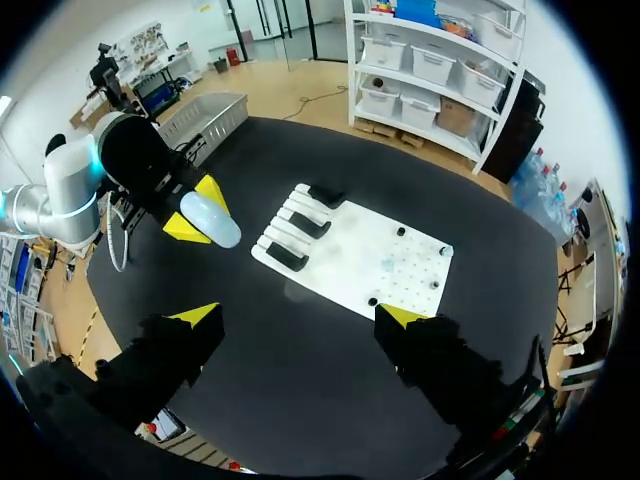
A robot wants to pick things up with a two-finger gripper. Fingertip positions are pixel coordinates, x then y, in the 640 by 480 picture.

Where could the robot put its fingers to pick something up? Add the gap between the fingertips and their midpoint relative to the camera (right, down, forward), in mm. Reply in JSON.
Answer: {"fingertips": [[318, 216], [333, 190]], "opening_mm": 59, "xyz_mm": [32, -52, 351]}

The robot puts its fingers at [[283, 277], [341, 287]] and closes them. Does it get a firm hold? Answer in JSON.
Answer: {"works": false, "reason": "slips"}

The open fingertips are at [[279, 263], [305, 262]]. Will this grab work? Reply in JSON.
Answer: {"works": false, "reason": "too_narrow"}

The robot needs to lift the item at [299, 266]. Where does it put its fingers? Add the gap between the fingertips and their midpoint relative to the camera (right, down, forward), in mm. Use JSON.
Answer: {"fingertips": [[282, 274], [297, 250]], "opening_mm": 43, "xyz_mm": [-26, 42, 309]}

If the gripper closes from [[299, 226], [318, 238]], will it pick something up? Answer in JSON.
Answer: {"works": false, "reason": "too_narrow"}

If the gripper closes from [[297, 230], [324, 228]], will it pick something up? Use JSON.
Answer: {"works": false, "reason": "too_narrow"}

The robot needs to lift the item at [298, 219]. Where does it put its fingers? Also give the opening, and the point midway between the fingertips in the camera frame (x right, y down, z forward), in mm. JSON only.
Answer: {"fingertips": [[303, 240], [316, 219]], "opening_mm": 41, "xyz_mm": [5, -6, 325]}

